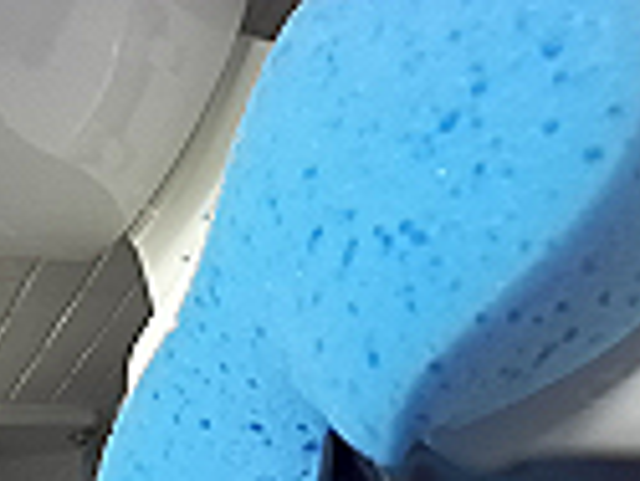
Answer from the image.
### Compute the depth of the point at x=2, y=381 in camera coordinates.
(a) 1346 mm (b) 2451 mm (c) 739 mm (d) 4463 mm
(c)

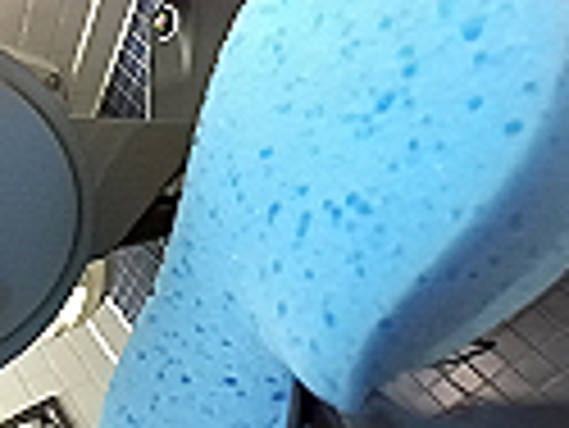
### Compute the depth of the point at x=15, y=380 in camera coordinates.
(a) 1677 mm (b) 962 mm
(b)

